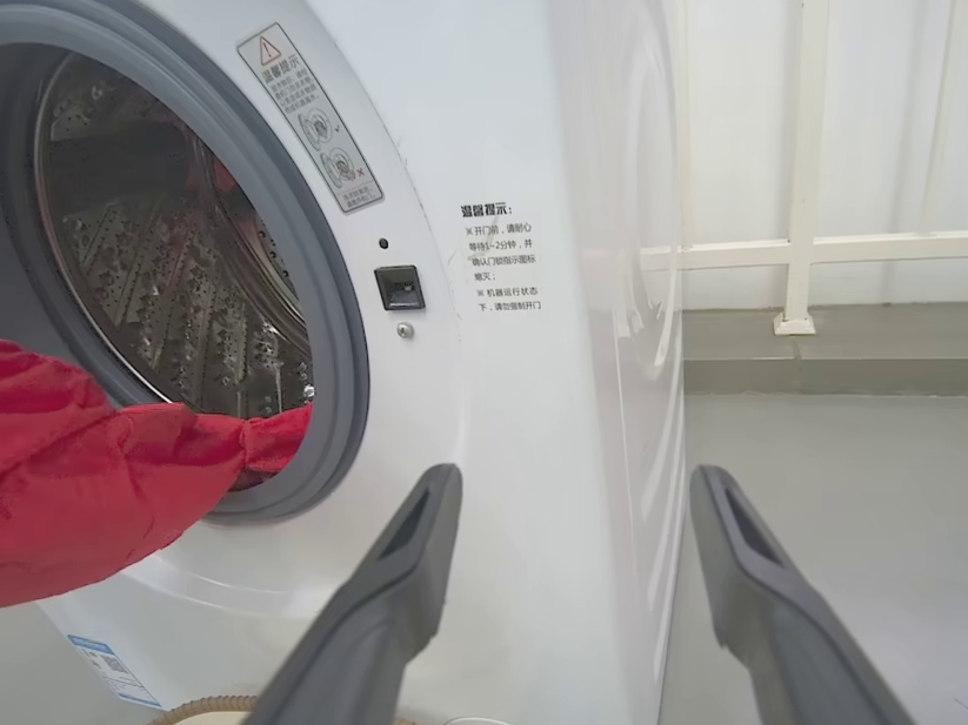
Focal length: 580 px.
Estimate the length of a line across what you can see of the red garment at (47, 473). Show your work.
True size ~ 12.2 cm
Endpoints: (19, 348), (74, 587)
Size in the image = sqrt((74 - 19)**2 + (587 - 348)**2) = 245 px
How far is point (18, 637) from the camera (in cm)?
80.6
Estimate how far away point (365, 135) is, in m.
0.25
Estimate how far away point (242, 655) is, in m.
0.50
